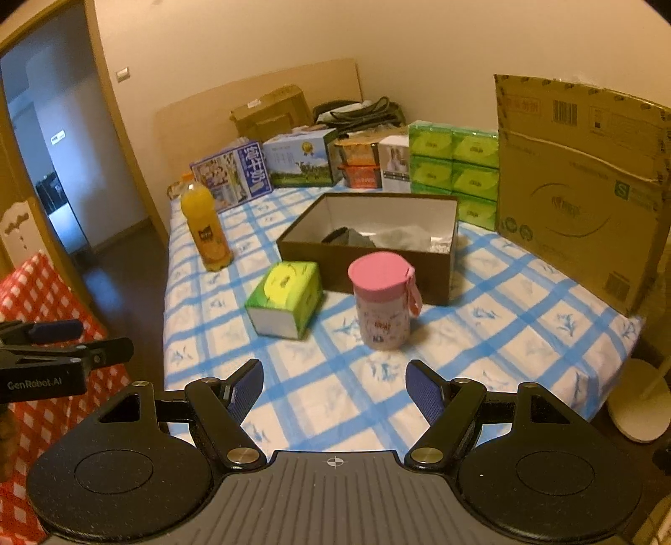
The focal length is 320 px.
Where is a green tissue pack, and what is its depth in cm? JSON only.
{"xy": [284, 299], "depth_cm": 53.2}
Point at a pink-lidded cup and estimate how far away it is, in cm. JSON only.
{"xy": [384, 299], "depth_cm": 44.3}
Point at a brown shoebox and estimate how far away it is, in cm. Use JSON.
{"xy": [334, 264], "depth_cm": 59.5}
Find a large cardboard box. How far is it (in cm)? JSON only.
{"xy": [578, 189], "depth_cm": 42.9}
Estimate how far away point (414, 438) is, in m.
0.381
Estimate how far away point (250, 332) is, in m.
0.598
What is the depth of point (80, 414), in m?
0.563
